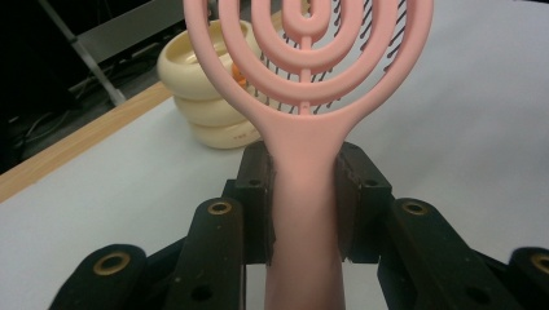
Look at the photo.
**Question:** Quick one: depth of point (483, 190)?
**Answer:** about 0.211 metres

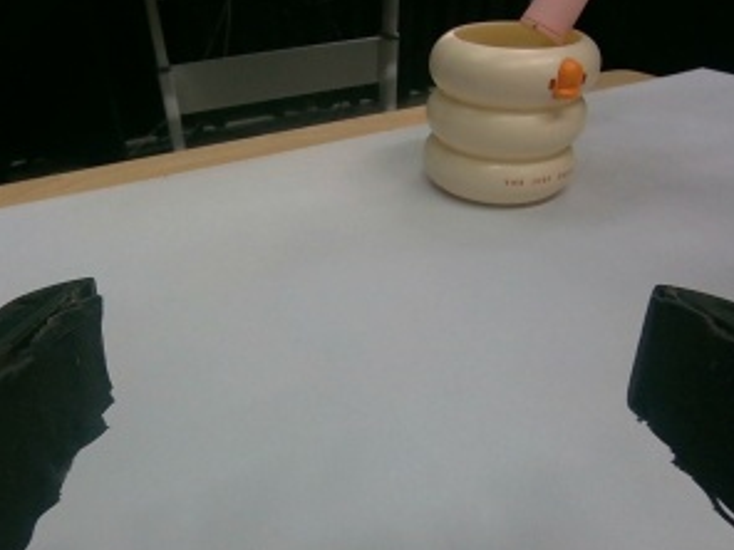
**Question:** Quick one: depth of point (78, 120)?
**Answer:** about 1.521 metres

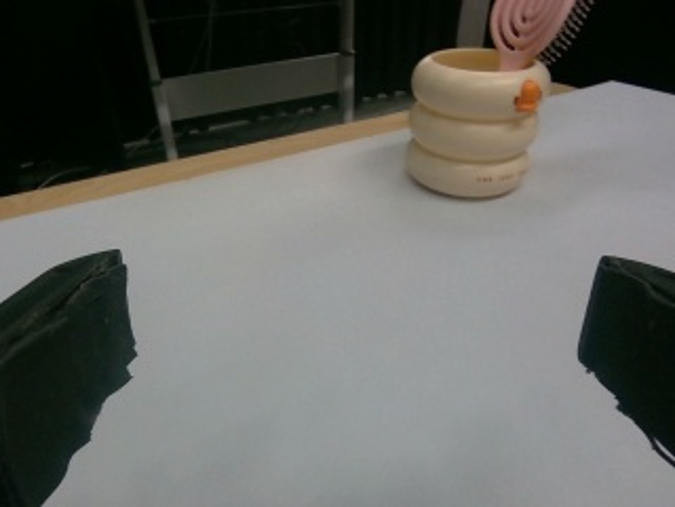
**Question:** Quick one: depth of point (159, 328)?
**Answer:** about 0.252 metres

